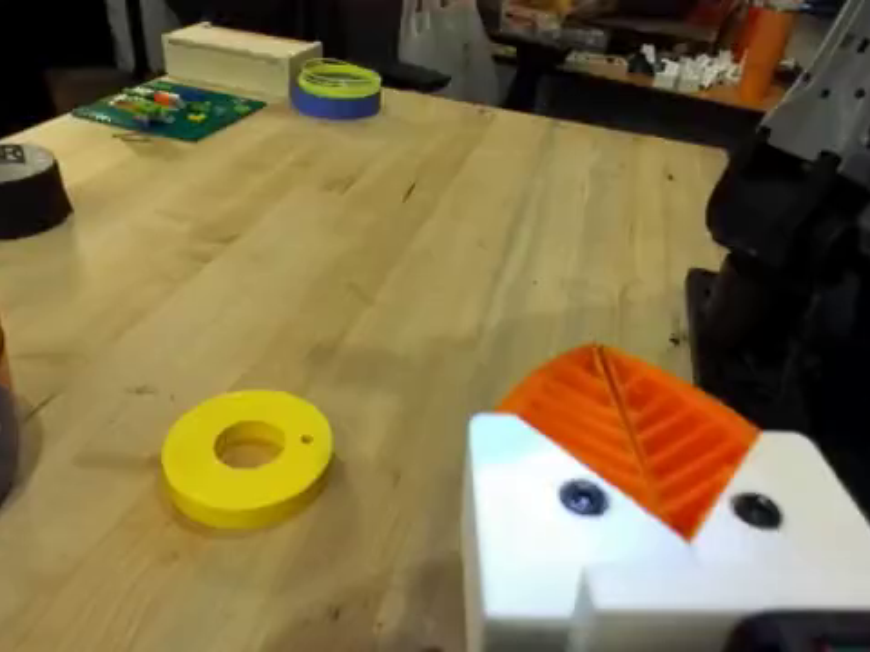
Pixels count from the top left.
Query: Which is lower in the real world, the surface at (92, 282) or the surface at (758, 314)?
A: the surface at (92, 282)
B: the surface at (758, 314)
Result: A
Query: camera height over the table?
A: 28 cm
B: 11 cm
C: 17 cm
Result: A
